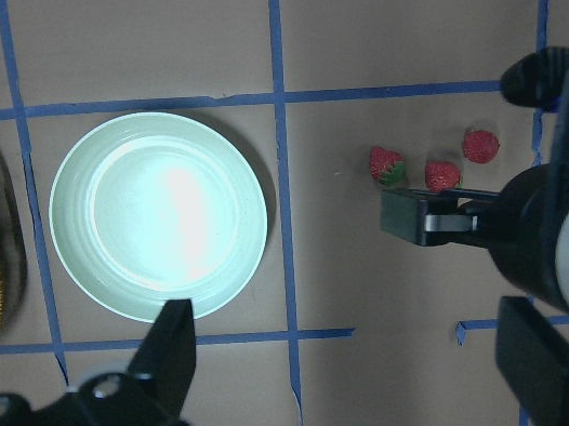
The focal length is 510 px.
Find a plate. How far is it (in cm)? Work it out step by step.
Pixel: (159, 221)
Opposite edges: (50, 217), (266, 217)
Span in pixels = 266 - 50 = 216 px
True span ~ 19.8 cm
Distance from the camera = focal length * true span / span in pixels = 510 * 19.8 / 216 = 46.8 cm
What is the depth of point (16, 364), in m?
0.518
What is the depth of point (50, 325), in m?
0.509
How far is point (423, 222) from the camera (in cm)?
26.8
